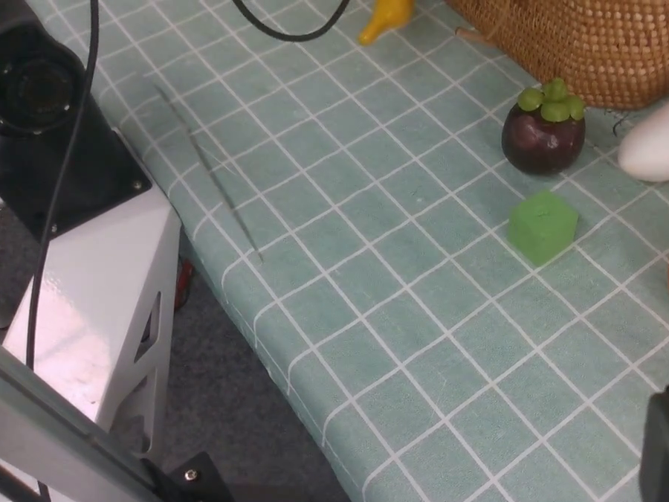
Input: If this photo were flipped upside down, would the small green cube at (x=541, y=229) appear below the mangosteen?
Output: No.
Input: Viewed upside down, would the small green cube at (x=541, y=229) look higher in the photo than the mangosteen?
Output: Yes.
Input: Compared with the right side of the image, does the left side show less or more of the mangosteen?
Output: Less.
